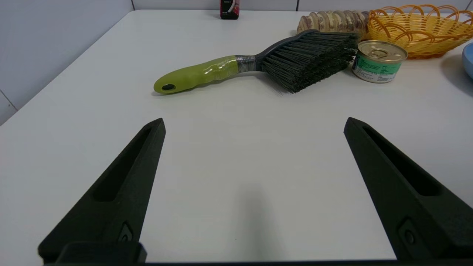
Listing them left to right as the camera sees them, which should I name first, the small tin can seen at (380,57) or the brush seen at (306,57)?
[1] the brush
[2] the small tin can
Answer:
1
If some code reports x(the brush seen at (306,57)) < x(the small tin can seen at (380,57)) for this photo, which way across the image, left or right, does its x-axis run?
[1] left
[2] right
Answer:
2
Of left or right, which half of the picture contains the part of the orange wicker basket seen at (427,34)?
[1] right
[2] left
Answer:
1
